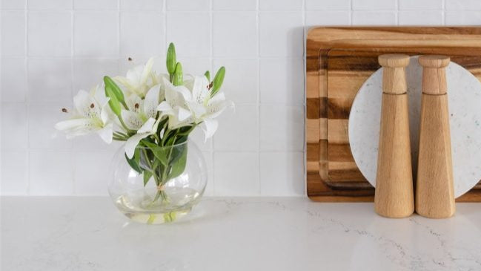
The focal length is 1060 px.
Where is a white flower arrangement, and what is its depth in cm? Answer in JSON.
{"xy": [150, 113], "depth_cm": 207.8}
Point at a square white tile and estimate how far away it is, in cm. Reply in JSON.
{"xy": [282, 81], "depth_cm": 227.7}
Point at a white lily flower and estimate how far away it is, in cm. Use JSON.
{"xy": [193, 105], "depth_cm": 205.9}
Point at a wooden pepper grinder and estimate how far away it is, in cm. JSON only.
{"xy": [393, 142], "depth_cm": 212.5}
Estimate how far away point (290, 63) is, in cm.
227.2
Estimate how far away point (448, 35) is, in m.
2.233
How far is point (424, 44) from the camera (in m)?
2.235
